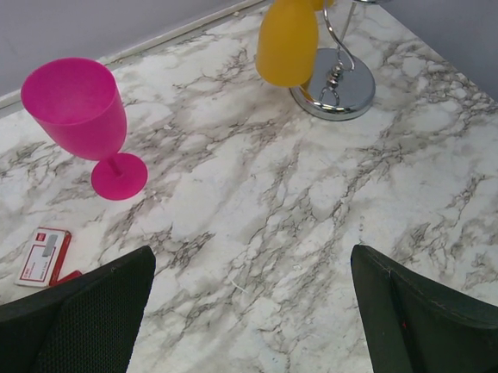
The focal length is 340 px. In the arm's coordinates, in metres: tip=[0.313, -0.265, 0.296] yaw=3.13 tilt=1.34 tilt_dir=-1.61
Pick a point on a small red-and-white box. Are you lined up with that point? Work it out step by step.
Small red-and-white box: at (48, 245)
Where the gripper would land if lowered vertically: (237, 332)
Offset right in the picture ~ -0.228 m
Offset up in the picture ~ 0.094 m
Picture right, in the arm's axes = (cos(yaw), sin(yaw)) = (cos(3.13), sin(3.13)) = (-1.000, 0.012)
Picture up, in the arm's axes = (-sin(yaw), cos(yaw)) = (-0.012, -1.000)
Move = offset right * picture right + offset up * picture up = -0.228 * (-1.000, 0.012) + 0.094 * (-0.012, -1.000) = (0.227, -0.097) m
Target = tip + move = (0.313, -0.265) + (0.227, -0.097) = (0.540, -0.362) m
Distance to move = sqrt(0.227**2 + (-0.097)**2) = 0.247 m
Lined up (within 0.02 m)? 0.247 >= 0.02, so no
